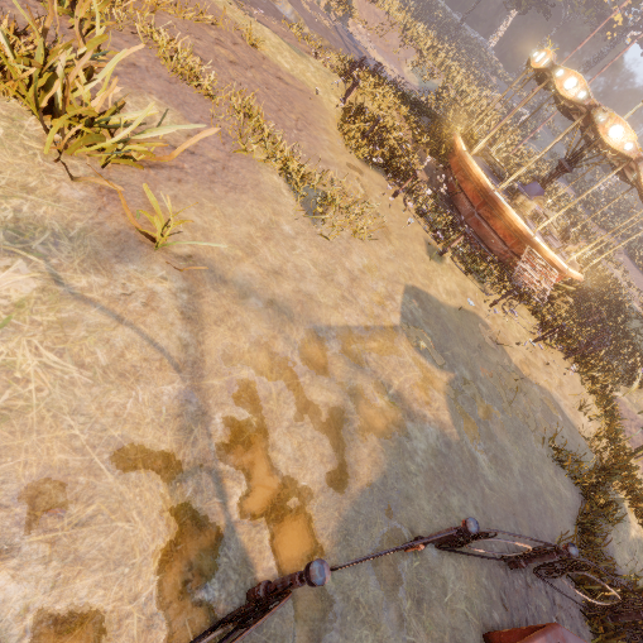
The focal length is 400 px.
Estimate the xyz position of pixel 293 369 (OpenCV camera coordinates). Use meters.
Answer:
(-0.34, 0.60, 5.12)

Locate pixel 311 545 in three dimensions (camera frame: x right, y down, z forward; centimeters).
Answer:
(-9, 215, 394)

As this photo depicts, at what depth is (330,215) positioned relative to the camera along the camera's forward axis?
780cm

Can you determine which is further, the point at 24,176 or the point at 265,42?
the point at 265,42

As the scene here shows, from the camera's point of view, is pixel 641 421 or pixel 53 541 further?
pixel 641 421

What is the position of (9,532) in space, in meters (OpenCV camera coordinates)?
(-1.99, 1.35, 2.73)

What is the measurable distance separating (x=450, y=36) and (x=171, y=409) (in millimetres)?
59075

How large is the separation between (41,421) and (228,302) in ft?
7.48

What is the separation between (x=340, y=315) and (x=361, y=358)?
74 cm

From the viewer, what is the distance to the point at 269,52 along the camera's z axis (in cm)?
1098

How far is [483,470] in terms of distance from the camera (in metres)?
6.35

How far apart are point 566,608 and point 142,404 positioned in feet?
21.2

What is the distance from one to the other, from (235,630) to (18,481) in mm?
1767

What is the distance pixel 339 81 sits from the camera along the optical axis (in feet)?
41.8

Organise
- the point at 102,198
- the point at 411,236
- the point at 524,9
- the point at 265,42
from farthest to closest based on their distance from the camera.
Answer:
the point at 524,9, the point at 265,42, the point at 411,236, the point at 102,198

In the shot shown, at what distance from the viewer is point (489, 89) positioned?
45.4 meters

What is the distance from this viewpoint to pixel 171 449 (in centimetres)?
365

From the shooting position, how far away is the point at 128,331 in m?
3.88

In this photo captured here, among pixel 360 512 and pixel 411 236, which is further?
pixel 411 236

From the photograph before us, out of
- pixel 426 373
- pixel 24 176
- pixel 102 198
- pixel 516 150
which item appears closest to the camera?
pixel 24 176

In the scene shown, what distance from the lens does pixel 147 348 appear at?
3.90 meters

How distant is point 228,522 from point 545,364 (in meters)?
10.3

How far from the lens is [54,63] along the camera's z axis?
482 cm
